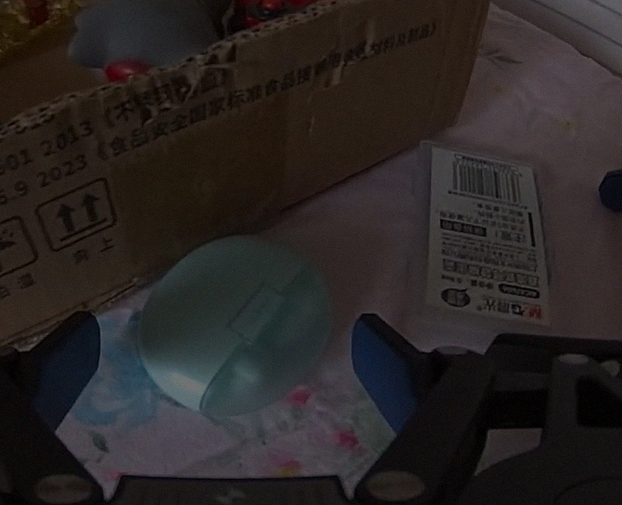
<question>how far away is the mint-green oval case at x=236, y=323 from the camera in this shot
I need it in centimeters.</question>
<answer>14.7 centimeters.</answer>
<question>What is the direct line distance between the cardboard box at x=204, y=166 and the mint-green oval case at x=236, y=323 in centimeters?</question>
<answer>4.5 centimeters.</answer>
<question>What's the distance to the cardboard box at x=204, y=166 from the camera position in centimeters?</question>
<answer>15.4 centimeters.</answer>
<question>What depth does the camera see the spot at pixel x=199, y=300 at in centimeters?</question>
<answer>14.8 centimeters.</answer>
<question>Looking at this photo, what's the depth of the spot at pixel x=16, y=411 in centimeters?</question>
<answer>7.5 centimeters.</answer>
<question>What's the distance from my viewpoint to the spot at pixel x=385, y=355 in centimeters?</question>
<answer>12.1 centimeters.</answer>
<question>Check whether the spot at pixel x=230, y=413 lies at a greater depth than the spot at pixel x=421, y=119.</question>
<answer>Nope.</answer>
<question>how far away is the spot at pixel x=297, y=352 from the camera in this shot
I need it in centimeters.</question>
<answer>15.8 centimeters.</answer>
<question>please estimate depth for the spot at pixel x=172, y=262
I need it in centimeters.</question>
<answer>17.8 centimeters.</answer>
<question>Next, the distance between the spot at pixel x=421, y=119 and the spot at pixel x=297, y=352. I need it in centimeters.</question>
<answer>10.7 centimeters.</answer>
